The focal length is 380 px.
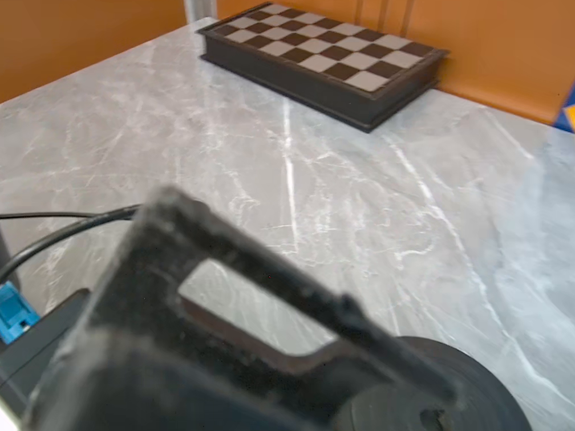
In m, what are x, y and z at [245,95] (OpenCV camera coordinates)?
(-0.061, -0.149, 0.524)

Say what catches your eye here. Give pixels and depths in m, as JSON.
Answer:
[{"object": "chessboard", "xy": [322, 56], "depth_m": 0.517}]

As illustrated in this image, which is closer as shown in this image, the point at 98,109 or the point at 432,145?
the point at 432,145

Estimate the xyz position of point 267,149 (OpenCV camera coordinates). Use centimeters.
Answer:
(-2.6, -6.9, 43.9)

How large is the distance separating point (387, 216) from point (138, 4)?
58.6cm

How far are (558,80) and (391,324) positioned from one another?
1.203 ft

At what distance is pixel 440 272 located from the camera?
12.73 inches

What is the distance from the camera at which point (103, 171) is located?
405 millimetres

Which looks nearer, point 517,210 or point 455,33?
point 517,210

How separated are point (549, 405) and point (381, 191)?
0.657 feet

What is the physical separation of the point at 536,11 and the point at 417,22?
128mm

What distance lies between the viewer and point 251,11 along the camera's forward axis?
0.641 meters

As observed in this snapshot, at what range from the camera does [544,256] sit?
34.1 centimetres

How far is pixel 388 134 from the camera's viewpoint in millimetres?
461

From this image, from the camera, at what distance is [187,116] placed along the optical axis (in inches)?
19.25

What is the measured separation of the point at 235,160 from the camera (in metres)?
0.423

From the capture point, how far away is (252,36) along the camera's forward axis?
0.566 meters

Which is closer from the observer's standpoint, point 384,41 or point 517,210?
point 517,210
